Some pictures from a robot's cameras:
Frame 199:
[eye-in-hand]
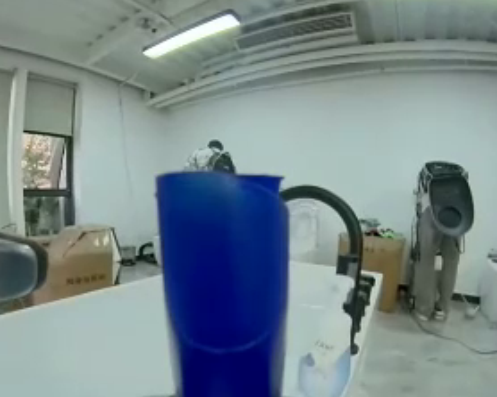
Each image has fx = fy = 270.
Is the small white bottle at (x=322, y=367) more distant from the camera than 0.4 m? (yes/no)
No.
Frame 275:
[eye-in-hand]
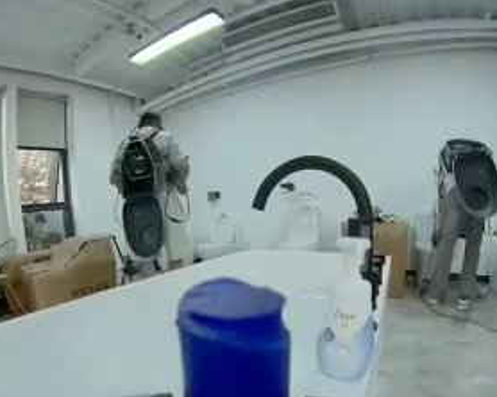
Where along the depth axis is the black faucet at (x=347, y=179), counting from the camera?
0.41 m.
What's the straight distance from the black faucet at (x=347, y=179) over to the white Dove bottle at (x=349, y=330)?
0.24 m.
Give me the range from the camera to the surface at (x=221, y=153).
3.68 m.
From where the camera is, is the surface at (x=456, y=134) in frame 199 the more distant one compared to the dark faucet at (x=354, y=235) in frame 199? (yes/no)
Yes.
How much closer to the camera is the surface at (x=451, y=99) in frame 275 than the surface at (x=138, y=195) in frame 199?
1.47 m.
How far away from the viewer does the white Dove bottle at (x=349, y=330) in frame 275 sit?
0.24 m.
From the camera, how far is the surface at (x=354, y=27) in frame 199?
2.30 m.
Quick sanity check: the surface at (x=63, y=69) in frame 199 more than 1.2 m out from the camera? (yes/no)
Yes.
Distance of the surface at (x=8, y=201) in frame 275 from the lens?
2.36 m.
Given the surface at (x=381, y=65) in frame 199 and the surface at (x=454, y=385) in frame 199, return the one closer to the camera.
The surface at (x=454, y=385) in frame 199.
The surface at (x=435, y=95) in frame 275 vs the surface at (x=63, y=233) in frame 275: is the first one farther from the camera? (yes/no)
No.
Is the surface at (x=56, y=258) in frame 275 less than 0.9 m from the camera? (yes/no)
No.
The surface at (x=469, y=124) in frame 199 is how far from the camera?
2.33 m.
